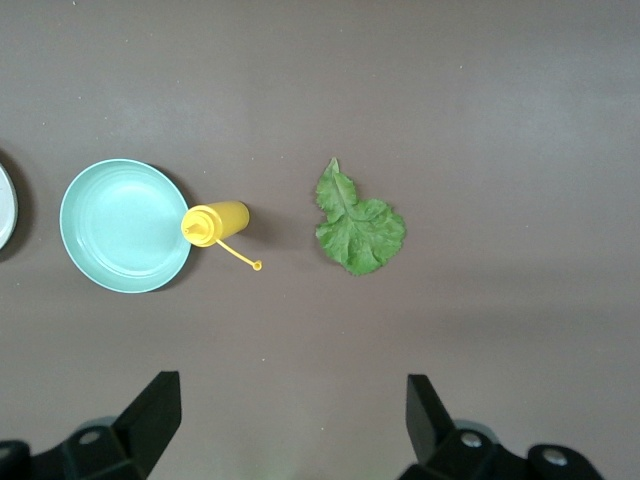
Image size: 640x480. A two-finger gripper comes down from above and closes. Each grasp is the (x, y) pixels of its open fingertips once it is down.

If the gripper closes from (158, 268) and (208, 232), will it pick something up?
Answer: No

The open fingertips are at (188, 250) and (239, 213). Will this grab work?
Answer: Yes

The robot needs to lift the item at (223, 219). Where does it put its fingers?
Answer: [[214, 191], [228, 263]]

